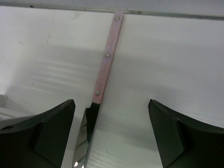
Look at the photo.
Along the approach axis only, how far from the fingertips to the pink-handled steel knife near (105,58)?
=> 5.3 centimetres
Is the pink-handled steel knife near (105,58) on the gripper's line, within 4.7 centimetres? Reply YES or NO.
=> YES
